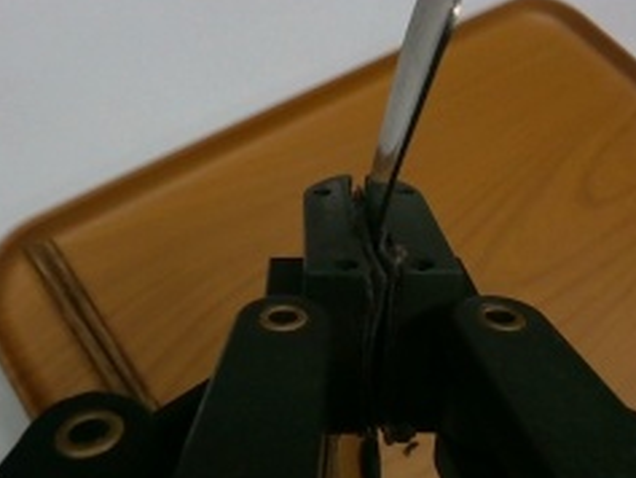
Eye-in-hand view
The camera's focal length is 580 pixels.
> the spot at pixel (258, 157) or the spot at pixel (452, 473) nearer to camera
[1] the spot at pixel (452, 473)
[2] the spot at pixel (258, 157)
1
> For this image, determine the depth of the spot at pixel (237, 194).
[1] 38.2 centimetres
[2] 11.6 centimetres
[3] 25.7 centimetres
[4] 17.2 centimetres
3
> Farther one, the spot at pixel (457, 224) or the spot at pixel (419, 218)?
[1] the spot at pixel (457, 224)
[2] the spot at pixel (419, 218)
1
